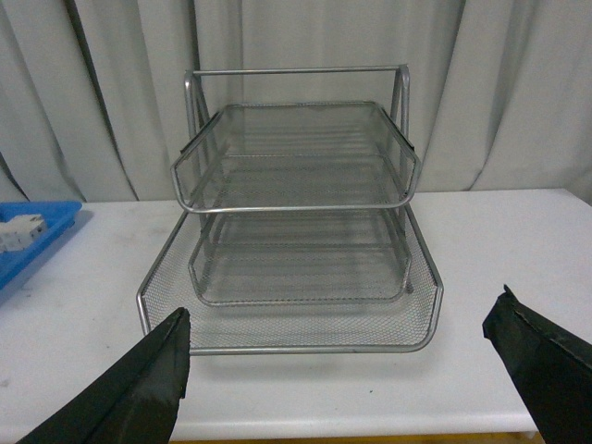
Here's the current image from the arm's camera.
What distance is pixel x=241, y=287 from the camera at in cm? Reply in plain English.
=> Roughly 51 cm from the viewpoint.
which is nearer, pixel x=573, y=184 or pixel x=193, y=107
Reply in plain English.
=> It's pixel x=193, y=107.
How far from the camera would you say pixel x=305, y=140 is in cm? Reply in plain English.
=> 68 cm.
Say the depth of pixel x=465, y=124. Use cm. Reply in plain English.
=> I'd estimate 65 cm.
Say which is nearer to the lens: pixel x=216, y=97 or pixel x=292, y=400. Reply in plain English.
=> Pixel x=292, y=400, it seems.
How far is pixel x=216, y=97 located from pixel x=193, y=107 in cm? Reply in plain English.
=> My estimate is 13 cm.
